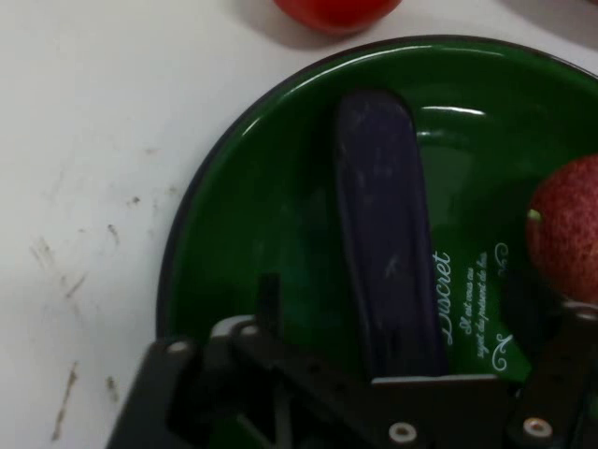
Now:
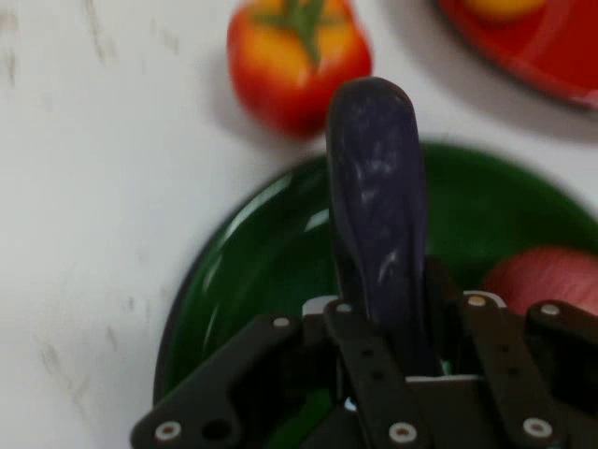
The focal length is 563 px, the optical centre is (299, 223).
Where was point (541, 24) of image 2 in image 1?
out of view
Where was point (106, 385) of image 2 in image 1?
[105, 284]
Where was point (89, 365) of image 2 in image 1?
[86, 261]
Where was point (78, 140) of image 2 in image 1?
[83, 18]
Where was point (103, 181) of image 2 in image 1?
[109, 65]
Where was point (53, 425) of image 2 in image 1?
[44, 323]
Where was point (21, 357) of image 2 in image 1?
[10, 249]
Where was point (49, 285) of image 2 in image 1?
[44, 173]
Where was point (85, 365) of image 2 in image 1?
[82, 261]
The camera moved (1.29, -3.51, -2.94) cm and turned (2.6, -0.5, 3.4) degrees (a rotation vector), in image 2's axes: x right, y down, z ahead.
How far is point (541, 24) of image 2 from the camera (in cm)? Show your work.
Same point in image 1: out of view, so can't triangulate
Estimated depth ≈ 33.4 cm
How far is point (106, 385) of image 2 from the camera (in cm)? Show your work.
Same point in image 1: (105, 284)
Lens distortion: small
Without the rotation = (105, 284) rotated by (-2.6, 0.5, -3.4) degrees = (114, 321)
Disparity in y = 321 − 385 = -64 px
Pixels from centre = 321 − 223 = 98 px
Depth = (focal length × move down − pixels from centre × move ahead) ÷ disparity = (563 × (-3.51) − 98 × (-2.94)) ÷ (-64) = (-1976.13 − (-288.12)) ÷ (-64) = -1688.01 ÷ (-64) = 26.4 cm
